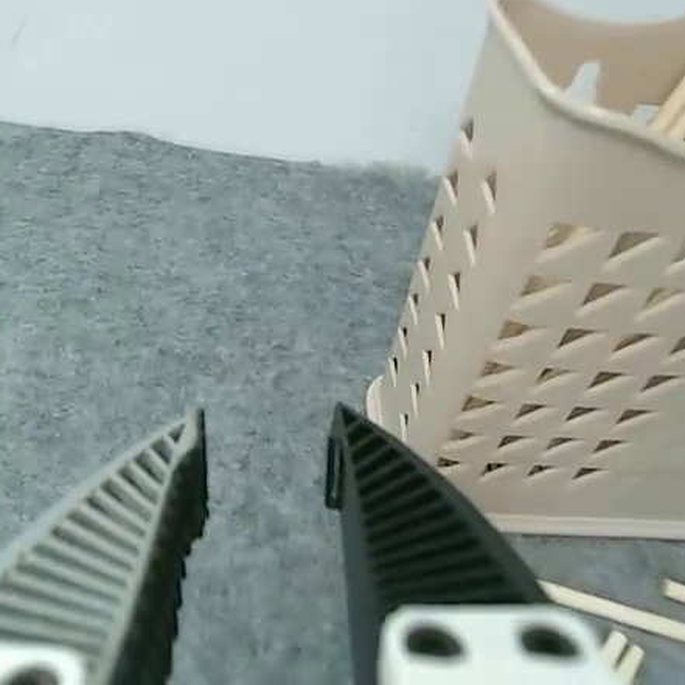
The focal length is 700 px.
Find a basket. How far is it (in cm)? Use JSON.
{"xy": [597, 326], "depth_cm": 19.5}
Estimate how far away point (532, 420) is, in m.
0.224
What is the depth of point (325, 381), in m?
0.292
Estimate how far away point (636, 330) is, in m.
0.196
